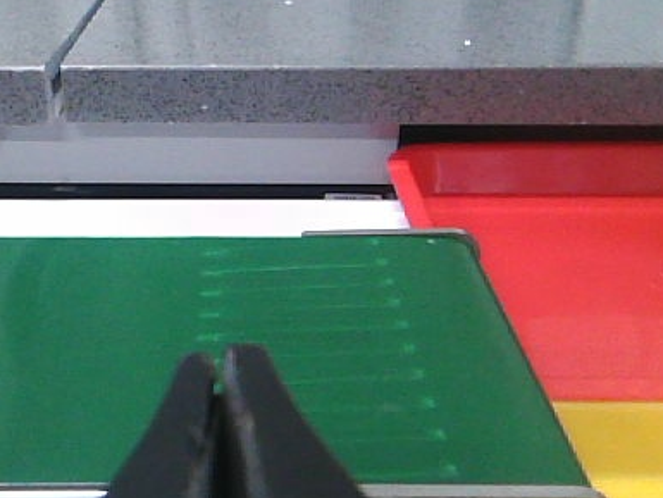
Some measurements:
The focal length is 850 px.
Quick one: lateral offset from the jaws to the red tray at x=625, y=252?
Answer:
right by 23.4 centimeters
How far in front of the tool tip does the red tray sit along the gripper's axis, ignoring sideways offset?
Answer:
around 35.6 centimeters
